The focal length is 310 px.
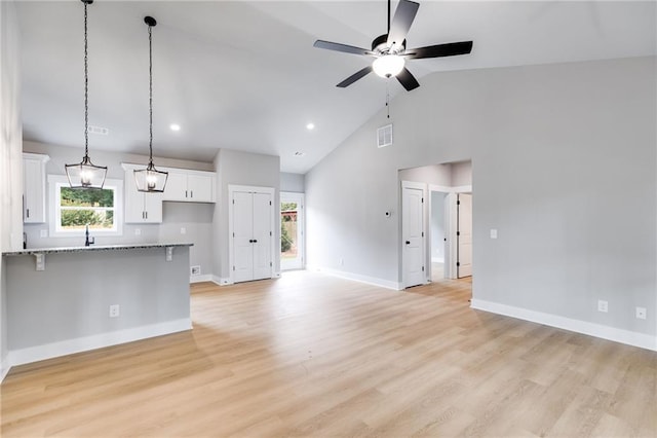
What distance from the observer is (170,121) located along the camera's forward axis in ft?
17.8

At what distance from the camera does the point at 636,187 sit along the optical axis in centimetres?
341

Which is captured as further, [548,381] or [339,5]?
[339,5]

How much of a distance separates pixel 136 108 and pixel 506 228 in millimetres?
5955

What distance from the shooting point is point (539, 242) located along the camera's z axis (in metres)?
4.12

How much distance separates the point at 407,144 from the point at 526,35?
2.57 meters

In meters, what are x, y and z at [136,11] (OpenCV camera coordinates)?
(-2.09, -2.24, 3.38)

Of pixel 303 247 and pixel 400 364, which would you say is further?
pixel 303 247

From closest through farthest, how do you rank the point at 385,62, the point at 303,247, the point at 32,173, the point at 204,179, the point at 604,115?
the point at 385,62, the point at 604,115, the point at 32,173, the point at 204,179, the point at 303,247

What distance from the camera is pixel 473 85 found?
4734 mm

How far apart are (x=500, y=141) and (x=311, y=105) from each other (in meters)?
3.13

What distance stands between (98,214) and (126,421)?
505 centimetres

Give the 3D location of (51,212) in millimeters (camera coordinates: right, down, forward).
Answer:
(-4878, -118, 5496)

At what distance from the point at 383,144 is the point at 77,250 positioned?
5.06 m

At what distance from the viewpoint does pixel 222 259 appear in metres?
6.56

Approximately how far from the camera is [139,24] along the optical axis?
139 inches

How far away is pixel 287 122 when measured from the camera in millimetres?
6035

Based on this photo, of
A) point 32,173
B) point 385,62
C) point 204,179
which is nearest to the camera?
point 385,62

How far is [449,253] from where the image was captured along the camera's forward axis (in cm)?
716

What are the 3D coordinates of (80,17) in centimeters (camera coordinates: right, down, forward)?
(-269, -218, 339)

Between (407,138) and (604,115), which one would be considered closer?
(604,115)

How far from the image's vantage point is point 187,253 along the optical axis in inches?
158

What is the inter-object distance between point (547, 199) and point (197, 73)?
16.6 ft
